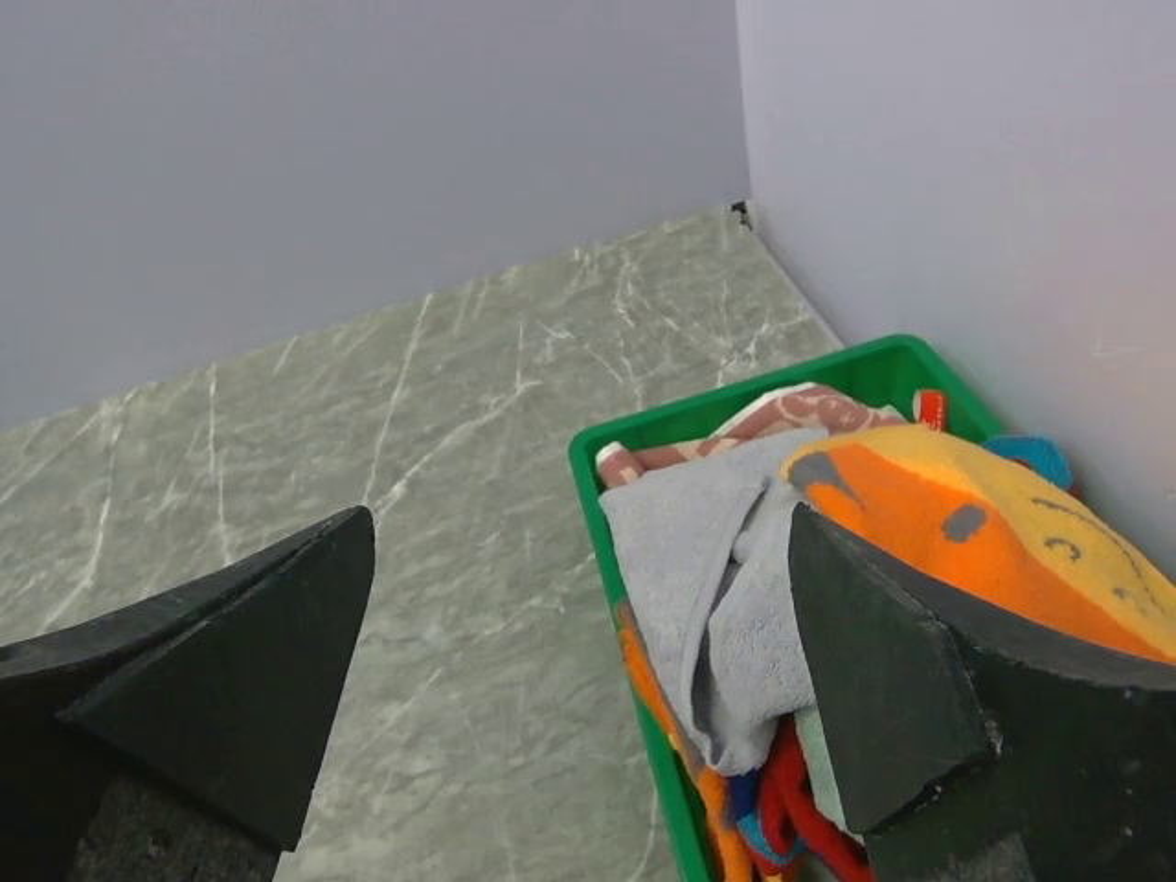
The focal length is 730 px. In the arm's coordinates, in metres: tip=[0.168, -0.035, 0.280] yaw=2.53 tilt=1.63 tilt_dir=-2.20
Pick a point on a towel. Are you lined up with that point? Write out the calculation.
Towel: at (965, 515)
Spot straight below the gripper: (705, 828)
Offset right in the image ~ 0.125 m
Offset up in the image ~ 0.091 m
Image right, in the arm's axes = (cos(yaw), sin(yaw)) = (cos(2.53), sin(2.53)) = (-0.819, 0.574)
Image up, in the arm's axes = (-sin(yaw), cos(yaw)) = (-0.574, -0.819)
Move = offset right * image right + offset up * image up = 0.125 * (-0.819, 0.574) + 0.091 * (-0.574, -0.819) = (-0.155, -0.003) m
New position = tip + move = (0.168, -0.035) + (-0.155, -0.003) = (0.013, -0.038) m
Distance to move = sqrt((-0.155)**2 + (-0.003)**2) = 0.155 m
Lined up (within 0.02 m)? 0.155 >= 0.02, so no
